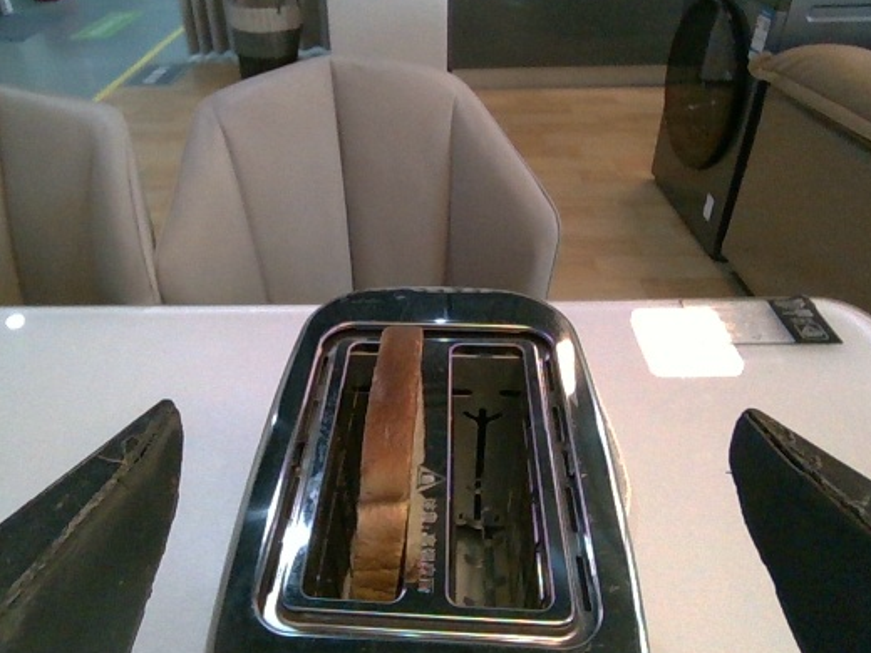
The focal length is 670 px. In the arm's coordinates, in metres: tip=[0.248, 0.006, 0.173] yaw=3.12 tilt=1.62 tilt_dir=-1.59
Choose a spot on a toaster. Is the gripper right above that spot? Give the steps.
Toaster: at (434, 606)
Going straight down, the gripper lands: below the picture
Offset right in the picture ≈ -0.001 m
Offset up in the picture ≈ 0.072 m
Picture right, in the arm's axes = (cos(yaw), sin(yaw)) = (cos(3.12), sin(3.12)) = (-1.000, 0.022)
Picture up, in the arm's axes = (-sin(yaw), cos(yaw)) = (-0.022, -1.000)
Move = offset right · picture right + offset up · picture up = -0.001 · (-1.000, 0.022) + 0.072 · (-0.022, -1.000) = (-0.001, -0.072) m
Goal = tip + move = (0.248, 0.006) + (-0.001, -0.072) = (0.247, -0.066) m
Distance to move = √((-0.001)² + (-0.072)²) = 0.072 m
Lined up (within 0.02 m)? 0.072 ≥ 0.02, so no
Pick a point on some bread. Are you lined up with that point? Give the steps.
Bread: at (389, 456)
Going straight down, the gripper lands: below the picture
Offset right in the picture ≈ -0.015 m
Offset up in the picture ≈ 0.107 m
Picture right, in the arm's axes = (cos(yaw), sin(yaw)) = (cos(3.12), sin(3.12)) = (-1.000, 0.022)
Picture up, in the arm's axes = (-sin(yaw), cos(yaw)) = (-0.022, -1.000)
Move = offset right · picture right + offset up · picture up = -0.015 · (-1.000, 0.022) + 0.107 · (-0.022, -1.000) = (0.013, -0.107) m
Goal = tip + move = (0.248, 0.006) + (0.013, -0.107) = (0.261, -0.101) m
Distance to move = √(0.013² + (-0.107)²) = 0.108 m
Lined up (within 0.02 m)? 0.108 ≥ 0.02, so no
